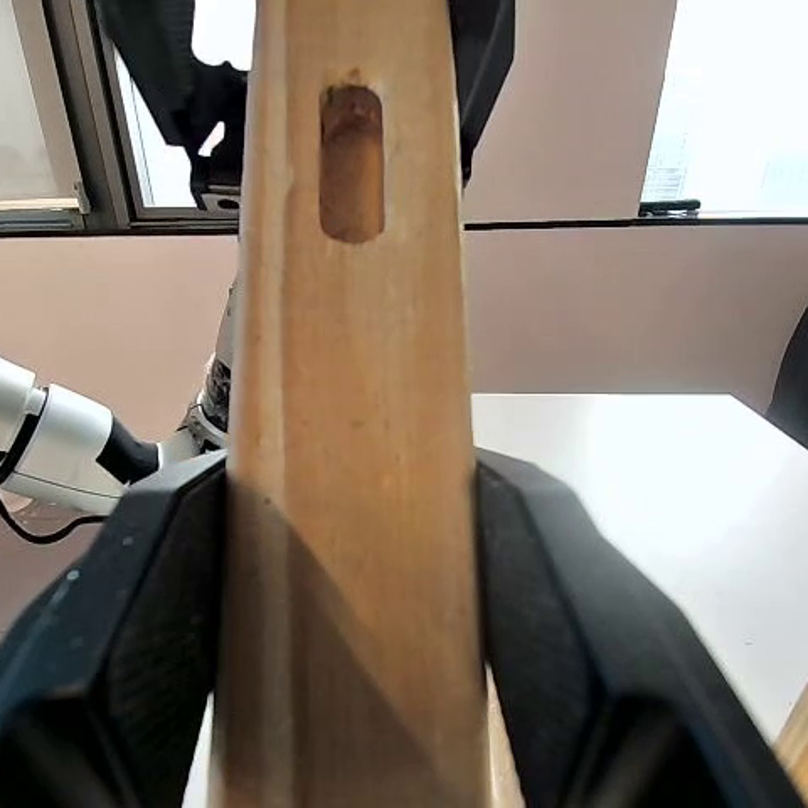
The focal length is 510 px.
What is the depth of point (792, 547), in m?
0.54
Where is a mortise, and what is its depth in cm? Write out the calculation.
Pixel: (354, 164)
Edges: (320, 163), (382, 163)
Size in the image = 382 − 320 = 62 px
True size ≈ 1.2 cm
Distance from the camera = focal length × true size / size in the image = 510 × 1.2 / 62 = 9.9 cm
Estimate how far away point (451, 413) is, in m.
0.09
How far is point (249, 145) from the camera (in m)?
0.10
